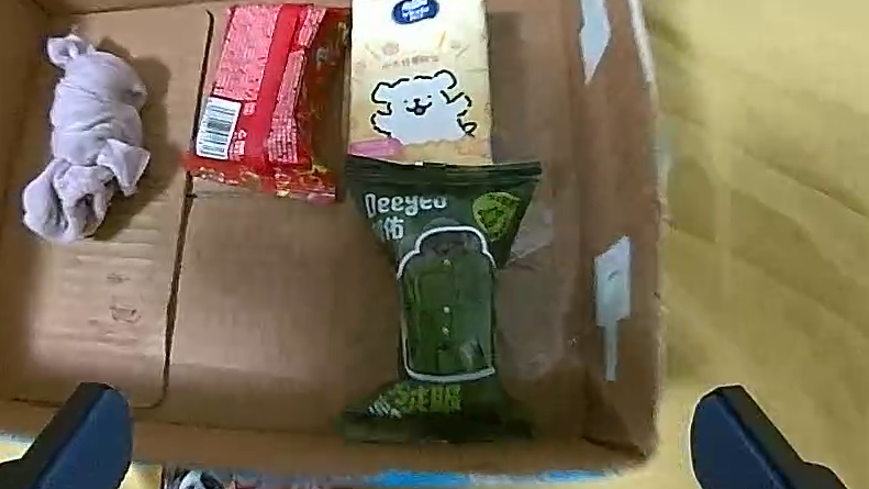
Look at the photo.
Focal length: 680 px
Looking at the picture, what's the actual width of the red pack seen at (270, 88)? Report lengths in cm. About 6.4cm
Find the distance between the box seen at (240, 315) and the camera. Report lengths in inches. About 12.8in
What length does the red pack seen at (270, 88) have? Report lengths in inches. About 3.8in
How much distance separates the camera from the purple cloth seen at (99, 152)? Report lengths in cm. About 31.3cm
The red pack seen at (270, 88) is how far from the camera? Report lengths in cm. About 32.8cm
